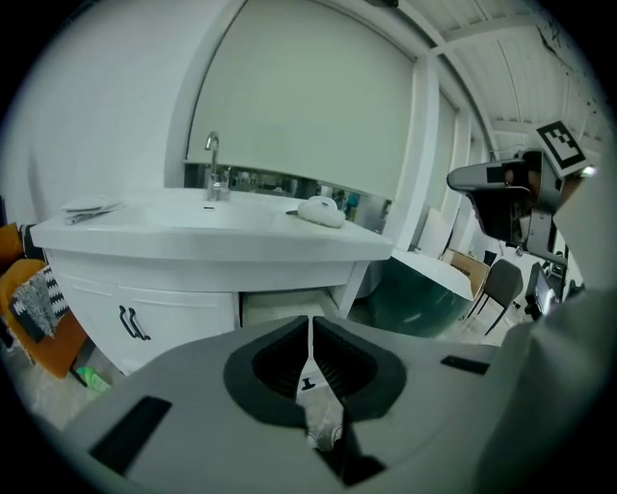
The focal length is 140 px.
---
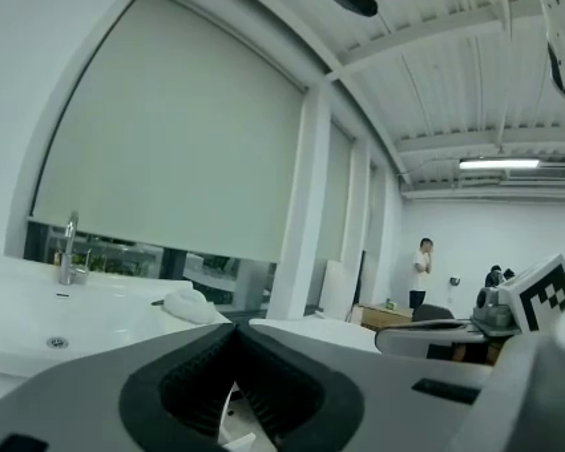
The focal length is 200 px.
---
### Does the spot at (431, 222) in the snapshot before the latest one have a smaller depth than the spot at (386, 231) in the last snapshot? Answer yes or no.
yes

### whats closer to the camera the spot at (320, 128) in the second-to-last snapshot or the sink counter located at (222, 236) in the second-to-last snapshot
the sink counter located at (222, 236) in the second-to-last snapshot

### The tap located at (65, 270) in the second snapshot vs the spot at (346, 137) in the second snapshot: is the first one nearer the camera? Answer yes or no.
yes

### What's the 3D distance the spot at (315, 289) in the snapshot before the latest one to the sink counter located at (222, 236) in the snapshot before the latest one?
~13.3in

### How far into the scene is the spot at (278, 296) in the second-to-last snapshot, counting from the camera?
~16.9in

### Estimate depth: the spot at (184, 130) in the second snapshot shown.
~36.7in

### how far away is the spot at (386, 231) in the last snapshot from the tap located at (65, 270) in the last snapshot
~140.7in

